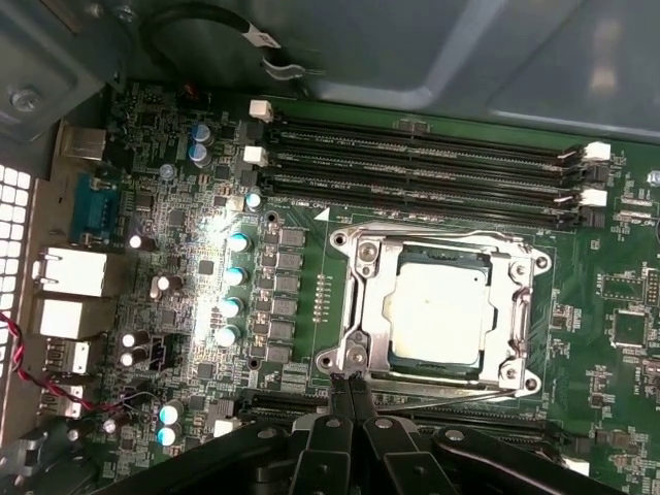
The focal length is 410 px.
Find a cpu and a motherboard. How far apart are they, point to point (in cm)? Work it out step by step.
Cpu: pixel (438, 307), depth ≈ 18.2 cm
Motherboard: pixel (298, 257), depth ≈ 18.2 cm
Offset in the image plane ≈ 6.6 cm
Depth offset = 18.2 - 18.2 = 0.0 cm
Distance = √(offset in the image plane² + depth offset²) = √(6.6² + 0.0²) = 6.6 cm
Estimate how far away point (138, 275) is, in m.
0.187
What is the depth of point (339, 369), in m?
0.183
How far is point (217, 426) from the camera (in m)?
0.172
